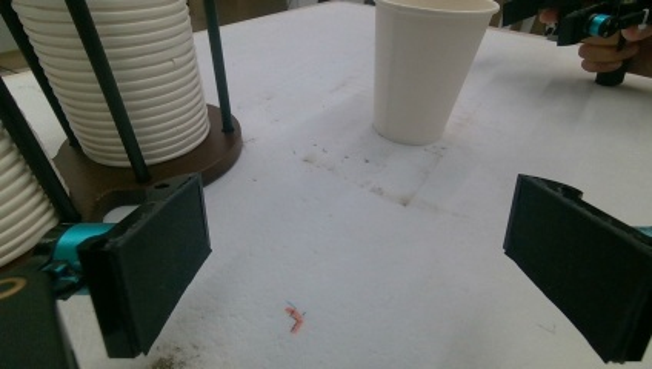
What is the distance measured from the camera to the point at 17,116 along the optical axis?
0.407ft

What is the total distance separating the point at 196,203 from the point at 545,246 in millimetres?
93

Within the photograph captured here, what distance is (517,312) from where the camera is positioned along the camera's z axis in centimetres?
14.0

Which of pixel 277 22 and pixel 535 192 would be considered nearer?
pixel 535 192

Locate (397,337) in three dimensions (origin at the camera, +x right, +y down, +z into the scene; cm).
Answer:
(2.8, 5.9, 12.9)

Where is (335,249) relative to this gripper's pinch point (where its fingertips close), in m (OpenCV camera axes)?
(-0.005, 0.024, 0.049)

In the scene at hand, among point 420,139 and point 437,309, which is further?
point 420,139

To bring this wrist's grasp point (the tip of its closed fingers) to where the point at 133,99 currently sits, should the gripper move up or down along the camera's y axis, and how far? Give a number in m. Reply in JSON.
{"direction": "up", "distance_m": 0.050}

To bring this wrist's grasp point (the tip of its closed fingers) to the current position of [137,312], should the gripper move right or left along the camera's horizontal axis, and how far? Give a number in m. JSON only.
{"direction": "left", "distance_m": 0.048}

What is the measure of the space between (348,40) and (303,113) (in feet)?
0.73

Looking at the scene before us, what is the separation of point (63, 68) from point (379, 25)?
0.559ft

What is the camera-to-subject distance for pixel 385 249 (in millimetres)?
164

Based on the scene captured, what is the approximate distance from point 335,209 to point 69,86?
0.14 m

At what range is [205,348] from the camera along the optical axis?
12.2cm

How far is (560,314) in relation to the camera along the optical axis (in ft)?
0.46

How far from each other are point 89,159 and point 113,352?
0.538ft

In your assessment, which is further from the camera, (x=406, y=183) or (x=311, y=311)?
(x=406, y=183)

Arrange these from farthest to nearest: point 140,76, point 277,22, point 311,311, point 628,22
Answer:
1. point 277,22
2. point 628,22
3. point 140,76
4. point 311,311

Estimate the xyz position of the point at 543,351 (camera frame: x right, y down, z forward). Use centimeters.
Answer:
(8.4, 6.4, 12.8)

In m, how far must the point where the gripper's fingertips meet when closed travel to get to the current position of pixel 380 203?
0.08

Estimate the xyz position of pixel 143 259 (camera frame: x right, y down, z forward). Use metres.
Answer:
(-0.038, 0.016, 0.069)

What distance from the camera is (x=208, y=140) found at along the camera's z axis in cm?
21.3

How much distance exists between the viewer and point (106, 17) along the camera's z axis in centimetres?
14.4

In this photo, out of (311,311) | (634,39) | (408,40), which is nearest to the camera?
(311,311)

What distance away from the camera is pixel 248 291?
0.14 m

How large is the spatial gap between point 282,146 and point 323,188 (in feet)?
0.17

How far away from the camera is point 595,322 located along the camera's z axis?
67mm
